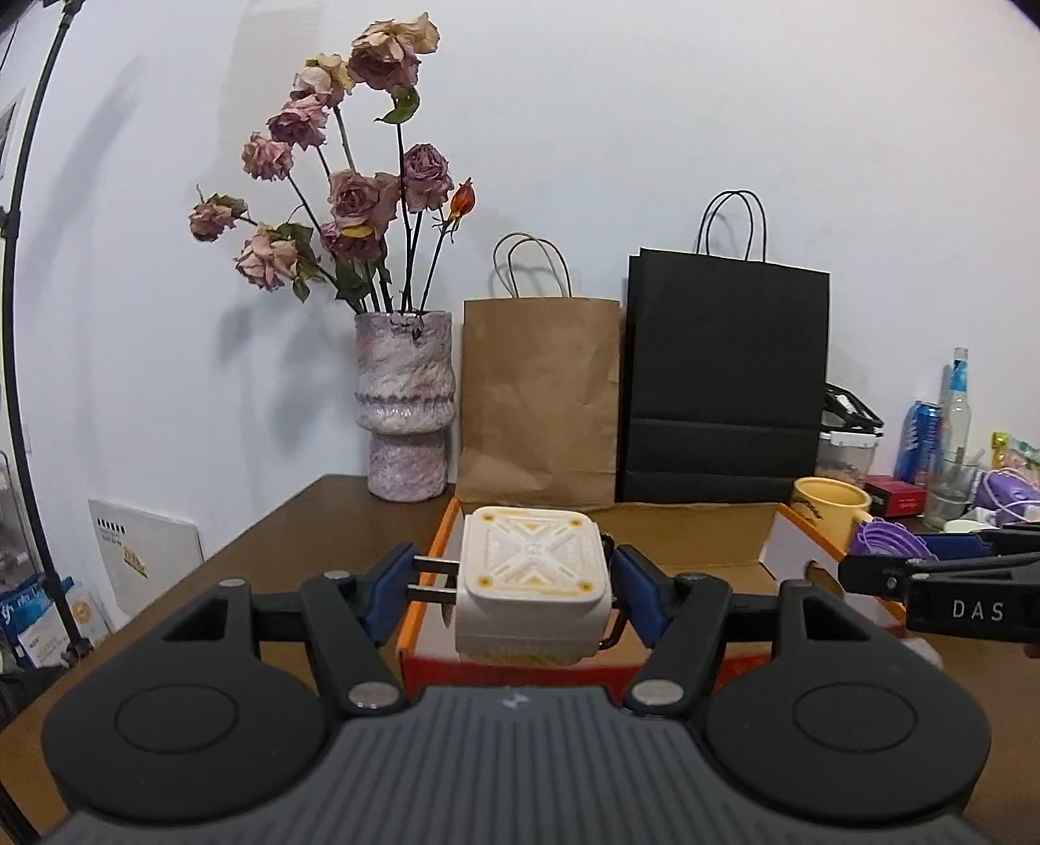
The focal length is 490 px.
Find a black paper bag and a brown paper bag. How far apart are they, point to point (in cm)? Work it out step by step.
Black paper bag: at (723, 371), depth: about 52.8 cm
Brown paper bag: at (539, 359), depth: about 59.8 cm
Offset across the image: about 21.4 cm
Depth offset = 59.8 - 52.8 = 7.0 cm
Straight-line distance = sqrt(offset across the image^2 + depth offset^2) = sqrt(21.4^2 + 7.0^2) = 22.5 cm
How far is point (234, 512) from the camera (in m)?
0.78
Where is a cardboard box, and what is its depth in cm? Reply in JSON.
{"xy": [753, 546], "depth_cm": 44.8}
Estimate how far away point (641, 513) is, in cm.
44.1
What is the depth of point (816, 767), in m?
0.04
